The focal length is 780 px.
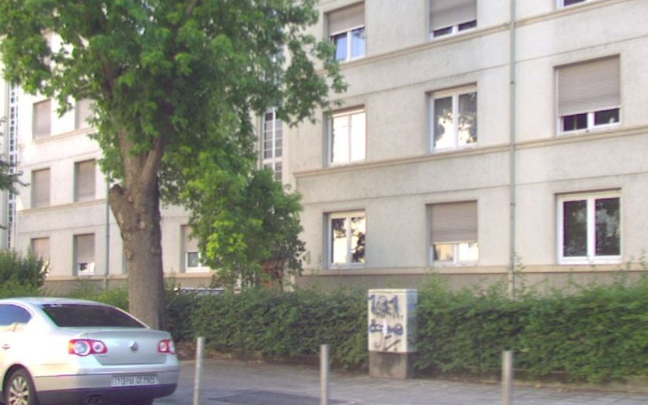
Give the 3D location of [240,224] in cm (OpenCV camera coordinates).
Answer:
(-168, 44, 1567)

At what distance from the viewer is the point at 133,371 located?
8.72m

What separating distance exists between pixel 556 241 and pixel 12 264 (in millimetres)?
20399

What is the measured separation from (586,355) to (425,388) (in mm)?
2289

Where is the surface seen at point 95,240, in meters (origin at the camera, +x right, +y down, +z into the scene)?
(-9.26, 1.49, 31.62)

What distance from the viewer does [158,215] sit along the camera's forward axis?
51.8 feet

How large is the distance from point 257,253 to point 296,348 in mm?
3973

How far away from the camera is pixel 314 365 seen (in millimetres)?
13716

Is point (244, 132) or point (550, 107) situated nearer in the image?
point (244, 132)

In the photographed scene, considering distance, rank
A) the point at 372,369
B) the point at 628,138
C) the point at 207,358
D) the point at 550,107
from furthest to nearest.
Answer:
the point at 550,107 → the point at 628,138 → the point at 372,369 → the point at 207,358

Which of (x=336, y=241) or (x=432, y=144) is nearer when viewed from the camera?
(x=432, y=144)

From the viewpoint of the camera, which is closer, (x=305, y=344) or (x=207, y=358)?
(x=207, y=358)

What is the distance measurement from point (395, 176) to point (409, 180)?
47 centimetres

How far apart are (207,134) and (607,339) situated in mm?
8613

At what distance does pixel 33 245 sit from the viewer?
35.2 m

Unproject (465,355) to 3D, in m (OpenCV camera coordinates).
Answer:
(2.16, 2.28, 11.86)

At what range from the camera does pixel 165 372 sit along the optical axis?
30.0ft

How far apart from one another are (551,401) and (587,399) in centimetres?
56

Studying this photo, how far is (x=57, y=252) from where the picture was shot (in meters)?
33.5

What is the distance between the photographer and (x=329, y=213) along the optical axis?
23.6 metres

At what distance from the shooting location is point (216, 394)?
35.9 feet

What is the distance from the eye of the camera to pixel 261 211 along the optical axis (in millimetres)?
16340

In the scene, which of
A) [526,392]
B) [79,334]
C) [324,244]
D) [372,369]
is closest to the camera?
[79,334]
